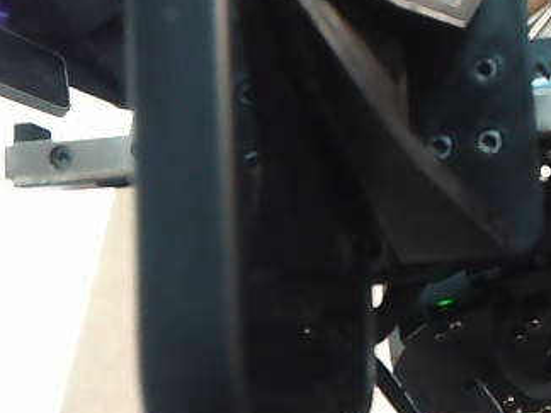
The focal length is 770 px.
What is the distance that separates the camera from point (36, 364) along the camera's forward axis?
476mm

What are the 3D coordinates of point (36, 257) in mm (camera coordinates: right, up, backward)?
(-157, -34, -534)

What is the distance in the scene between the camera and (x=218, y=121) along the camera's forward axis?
0.07 m

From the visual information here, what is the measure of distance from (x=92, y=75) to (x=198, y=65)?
664mm

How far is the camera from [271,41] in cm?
10.2

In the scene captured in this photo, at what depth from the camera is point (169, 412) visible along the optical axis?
3.06 inches

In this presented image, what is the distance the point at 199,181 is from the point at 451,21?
0.09m

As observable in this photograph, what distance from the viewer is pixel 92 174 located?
209 millimetres

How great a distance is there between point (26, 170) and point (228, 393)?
150mm

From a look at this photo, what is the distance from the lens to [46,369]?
1.570 feet

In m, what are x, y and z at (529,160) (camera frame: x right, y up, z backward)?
(0.049, 0.009, -0.146)

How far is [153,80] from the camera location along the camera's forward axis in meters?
0.08

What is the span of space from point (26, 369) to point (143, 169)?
429 mm

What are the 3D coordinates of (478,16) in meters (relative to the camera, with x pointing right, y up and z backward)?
(0.039, 0.037, -0.147)

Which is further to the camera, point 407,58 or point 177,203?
point 407,58

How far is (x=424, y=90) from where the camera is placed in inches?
5.93

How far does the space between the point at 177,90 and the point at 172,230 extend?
0.043 feet

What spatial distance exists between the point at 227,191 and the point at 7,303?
453 mm

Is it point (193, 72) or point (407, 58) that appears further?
point (407, 58)

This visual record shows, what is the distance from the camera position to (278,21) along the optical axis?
10.1 cm
